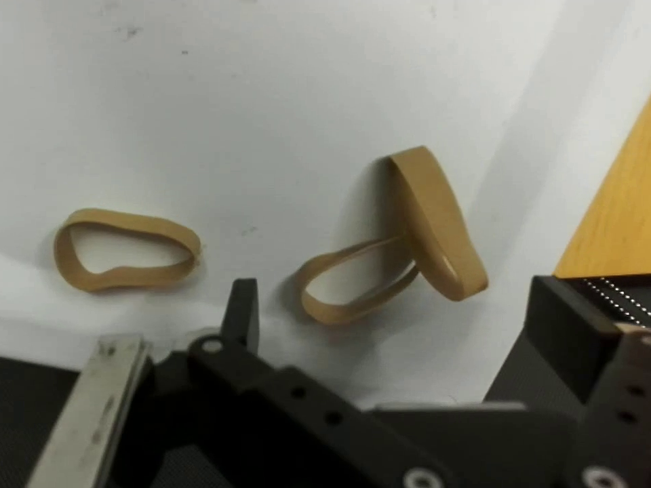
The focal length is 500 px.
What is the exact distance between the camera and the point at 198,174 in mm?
178

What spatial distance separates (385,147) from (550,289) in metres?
0.07

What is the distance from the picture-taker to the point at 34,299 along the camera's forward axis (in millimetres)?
189

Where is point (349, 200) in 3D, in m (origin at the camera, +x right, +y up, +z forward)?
(0.009, 0.016, 0.188)

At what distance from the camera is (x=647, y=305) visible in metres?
0.41

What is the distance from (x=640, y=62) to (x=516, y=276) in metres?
0.09

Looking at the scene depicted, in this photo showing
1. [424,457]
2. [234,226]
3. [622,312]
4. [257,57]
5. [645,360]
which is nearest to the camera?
[424,457]

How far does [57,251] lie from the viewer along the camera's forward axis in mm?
177

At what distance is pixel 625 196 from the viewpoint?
1.211ft

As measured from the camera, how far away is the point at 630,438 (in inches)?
3.38

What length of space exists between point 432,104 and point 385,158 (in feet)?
0.08

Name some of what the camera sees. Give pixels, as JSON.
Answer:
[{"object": "upright band", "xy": [442, 230]}, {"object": "lone band", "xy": [133, 224]}]

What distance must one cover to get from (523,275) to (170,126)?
149 mm

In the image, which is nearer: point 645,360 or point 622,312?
point 645,360

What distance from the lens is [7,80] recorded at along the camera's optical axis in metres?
0.16

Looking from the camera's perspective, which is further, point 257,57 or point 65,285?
point 65,285

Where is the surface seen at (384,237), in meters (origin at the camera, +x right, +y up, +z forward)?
(0.023, 0.003, 0.195)

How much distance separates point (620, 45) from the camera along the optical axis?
0.569 ft
